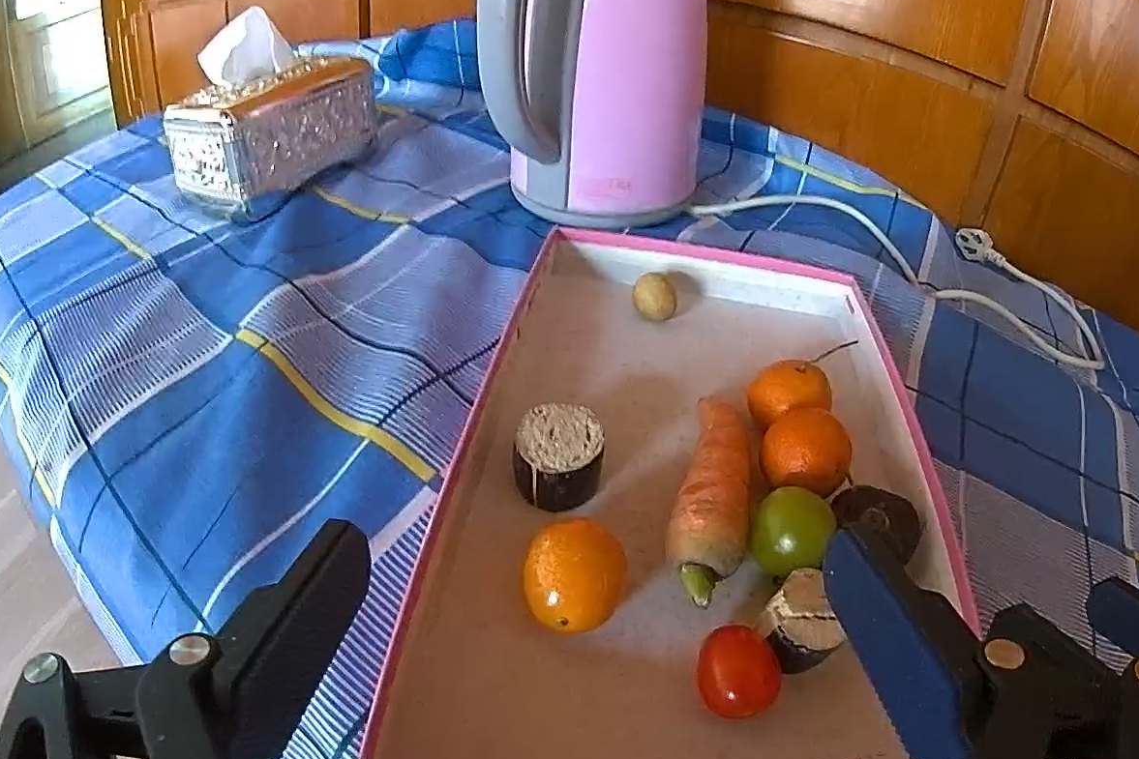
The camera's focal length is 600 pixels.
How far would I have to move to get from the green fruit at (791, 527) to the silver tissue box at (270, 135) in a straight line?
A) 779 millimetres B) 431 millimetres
B
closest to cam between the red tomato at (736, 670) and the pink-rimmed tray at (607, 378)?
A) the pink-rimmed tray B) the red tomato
B
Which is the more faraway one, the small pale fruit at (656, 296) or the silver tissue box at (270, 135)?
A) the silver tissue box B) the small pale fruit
A
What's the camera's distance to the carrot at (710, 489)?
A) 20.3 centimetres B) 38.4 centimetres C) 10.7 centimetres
A
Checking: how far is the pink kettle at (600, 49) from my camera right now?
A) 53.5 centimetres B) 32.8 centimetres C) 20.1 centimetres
B
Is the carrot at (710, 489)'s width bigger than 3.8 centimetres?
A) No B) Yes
A
